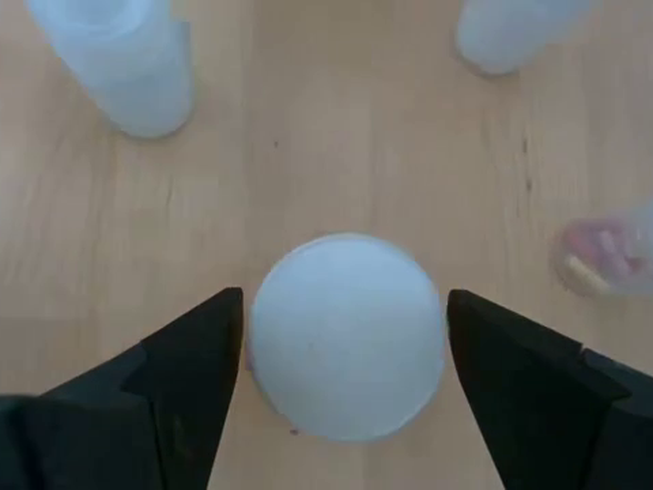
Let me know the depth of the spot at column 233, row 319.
0.094 m
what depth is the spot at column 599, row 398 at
0.063 m
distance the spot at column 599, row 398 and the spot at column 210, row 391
0.062 m
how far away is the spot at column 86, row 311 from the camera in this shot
0.147 m
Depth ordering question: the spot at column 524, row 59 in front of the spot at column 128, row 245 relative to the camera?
no
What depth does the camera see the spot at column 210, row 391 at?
0.080 m
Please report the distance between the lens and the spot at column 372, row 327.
0.094 m
